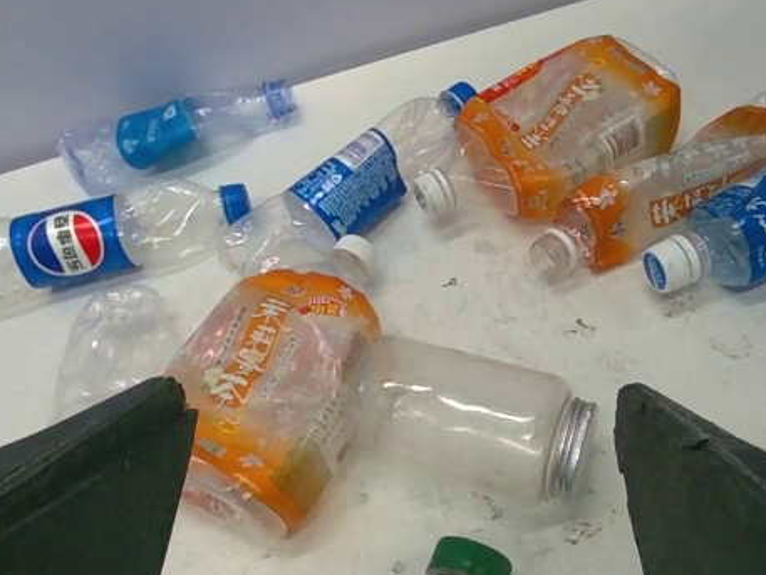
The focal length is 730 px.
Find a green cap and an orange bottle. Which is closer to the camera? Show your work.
Green cap: at (465, 555), depth ≈ 34.6 cm
Orange bottle: at (627, 203), depth ≈ 45.8 cm
Depths: 34.6 < 45.8
Answer: green cap
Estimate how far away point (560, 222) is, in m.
0.483
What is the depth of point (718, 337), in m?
0.447
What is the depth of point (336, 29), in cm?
64.7
